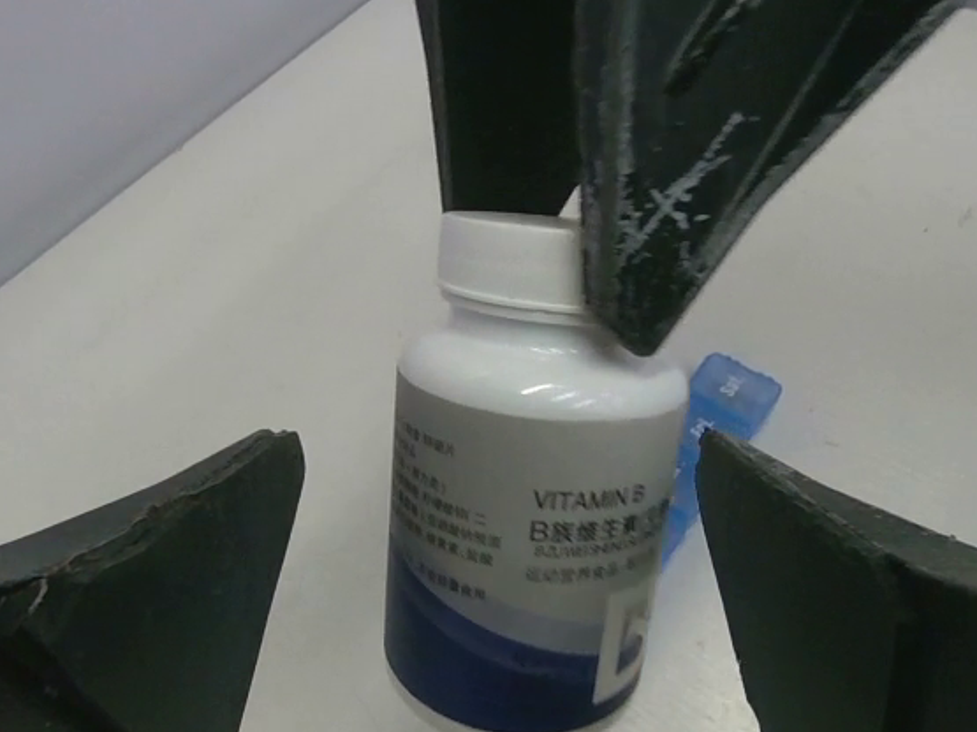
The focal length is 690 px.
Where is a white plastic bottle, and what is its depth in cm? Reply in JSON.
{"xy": [537, 435], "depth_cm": 9.9}
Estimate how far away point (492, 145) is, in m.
0.128
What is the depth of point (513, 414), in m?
0.099
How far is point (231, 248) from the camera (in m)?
0.483
